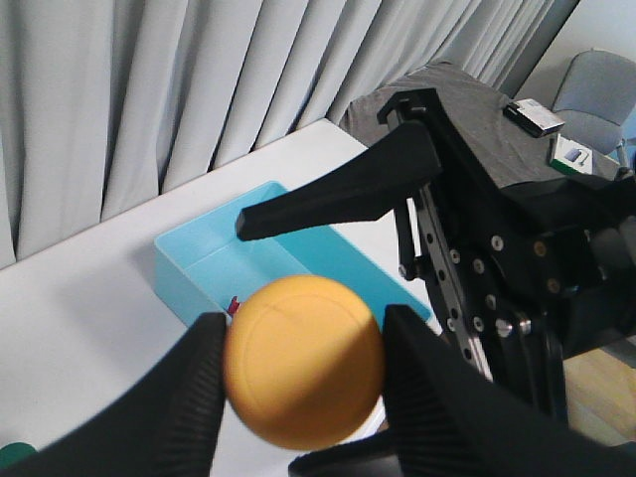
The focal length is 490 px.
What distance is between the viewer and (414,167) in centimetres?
16.8

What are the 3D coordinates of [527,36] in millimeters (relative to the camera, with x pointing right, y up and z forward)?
(913, 788, 2149)

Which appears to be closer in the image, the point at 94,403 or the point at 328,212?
the point at 328,212

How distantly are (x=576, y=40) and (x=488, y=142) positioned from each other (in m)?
1.196

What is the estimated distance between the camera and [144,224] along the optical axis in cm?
75.7

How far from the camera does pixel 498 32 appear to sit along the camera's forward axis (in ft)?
5.729

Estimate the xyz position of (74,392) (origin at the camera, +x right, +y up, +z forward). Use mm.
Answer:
(-277, -199, 557)

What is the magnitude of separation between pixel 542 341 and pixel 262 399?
0.102 meters

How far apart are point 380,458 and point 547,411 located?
0.195 ft

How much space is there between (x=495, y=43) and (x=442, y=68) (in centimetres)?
33.2

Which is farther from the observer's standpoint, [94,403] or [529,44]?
[529,44]

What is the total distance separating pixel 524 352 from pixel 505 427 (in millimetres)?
103

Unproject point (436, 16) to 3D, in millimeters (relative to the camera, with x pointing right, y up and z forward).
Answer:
(318, 537, 1316)

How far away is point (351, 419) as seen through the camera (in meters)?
0.105

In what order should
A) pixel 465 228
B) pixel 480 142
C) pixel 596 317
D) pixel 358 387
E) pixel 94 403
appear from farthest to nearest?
pixel 480 142 → pixel 94 403 → pixel 465 228 → pixel 596 317 → pixel 358 387

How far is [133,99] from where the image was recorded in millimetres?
599

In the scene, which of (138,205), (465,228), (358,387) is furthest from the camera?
(138,205)

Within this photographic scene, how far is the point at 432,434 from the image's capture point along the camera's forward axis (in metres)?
0.083

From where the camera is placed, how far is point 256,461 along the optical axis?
572 mm

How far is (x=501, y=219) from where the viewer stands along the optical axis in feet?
0.546

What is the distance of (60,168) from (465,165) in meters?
0.529

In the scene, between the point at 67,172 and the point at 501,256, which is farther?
the point at 67,172

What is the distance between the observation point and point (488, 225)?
0.173 meters
